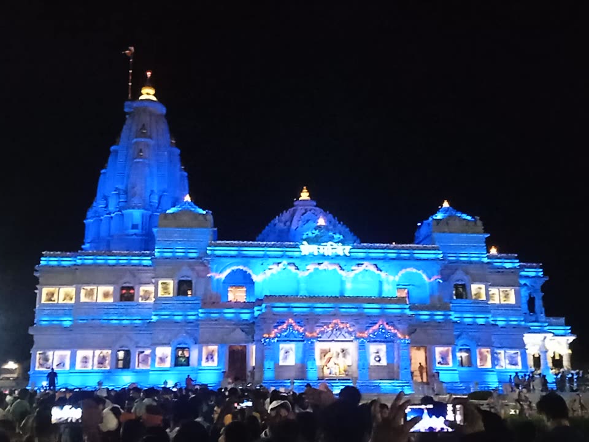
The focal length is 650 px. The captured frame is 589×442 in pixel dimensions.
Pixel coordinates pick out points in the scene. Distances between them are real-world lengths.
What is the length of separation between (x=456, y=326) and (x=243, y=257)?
17.9m

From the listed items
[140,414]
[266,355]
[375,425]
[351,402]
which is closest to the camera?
[375,425]

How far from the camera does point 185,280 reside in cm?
5154

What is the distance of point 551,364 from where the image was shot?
57333 millimetres

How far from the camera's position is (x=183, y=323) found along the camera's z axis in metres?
50.5

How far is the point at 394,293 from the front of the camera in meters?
54.3

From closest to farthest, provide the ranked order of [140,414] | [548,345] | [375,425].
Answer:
[375,425] → [140,414] → [548,345]

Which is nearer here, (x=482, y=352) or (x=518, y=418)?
(x=518, y=418)

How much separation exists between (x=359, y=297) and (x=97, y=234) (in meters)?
26.2

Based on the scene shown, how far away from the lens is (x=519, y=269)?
185 ft

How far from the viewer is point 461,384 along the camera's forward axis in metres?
49.4

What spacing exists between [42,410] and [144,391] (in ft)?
39.5

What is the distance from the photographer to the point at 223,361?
49.5m

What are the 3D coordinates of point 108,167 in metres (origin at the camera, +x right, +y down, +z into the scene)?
(-17.83, -5.15, 62.36)

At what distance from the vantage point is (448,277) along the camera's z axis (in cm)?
5421

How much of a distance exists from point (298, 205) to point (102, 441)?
164 feet

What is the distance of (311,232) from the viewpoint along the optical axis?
53.5 metres

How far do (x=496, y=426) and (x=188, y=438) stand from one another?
4392 millimetres

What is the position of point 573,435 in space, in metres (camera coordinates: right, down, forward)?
(3.20, 2.46, 7.55)

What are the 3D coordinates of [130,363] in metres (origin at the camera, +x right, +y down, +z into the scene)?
(-12.64, 10.99, 50.04)

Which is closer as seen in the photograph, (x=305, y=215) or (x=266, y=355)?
(x=266, y=355)

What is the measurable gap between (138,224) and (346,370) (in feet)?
75.9

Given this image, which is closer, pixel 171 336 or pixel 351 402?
pixel 351 402
